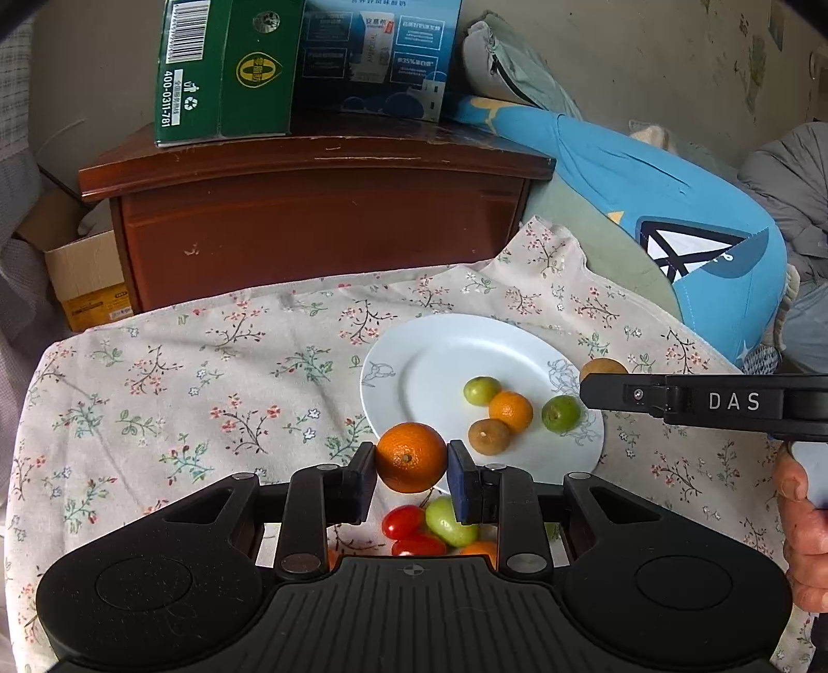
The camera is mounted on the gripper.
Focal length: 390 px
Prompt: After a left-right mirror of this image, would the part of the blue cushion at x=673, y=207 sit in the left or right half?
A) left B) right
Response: A) left

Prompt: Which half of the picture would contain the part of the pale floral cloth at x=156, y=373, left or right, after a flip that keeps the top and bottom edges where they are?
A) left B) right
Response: B) right

